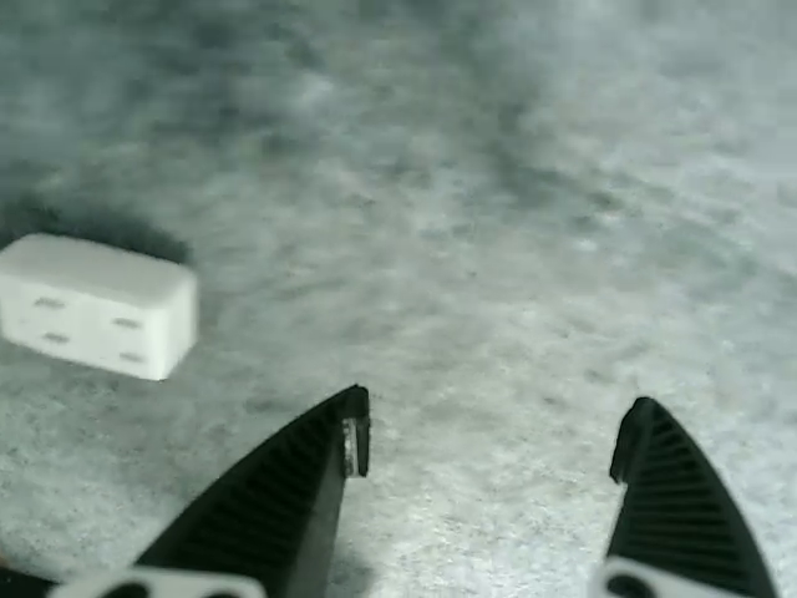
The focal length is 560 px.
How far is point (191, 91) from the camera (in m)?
0.136
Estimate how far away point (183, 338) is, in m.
0.166
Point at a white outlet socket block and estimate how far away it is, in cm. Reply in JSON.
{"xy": [99, 307], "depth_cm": 14.4}
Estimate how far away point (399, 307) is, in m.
0.167
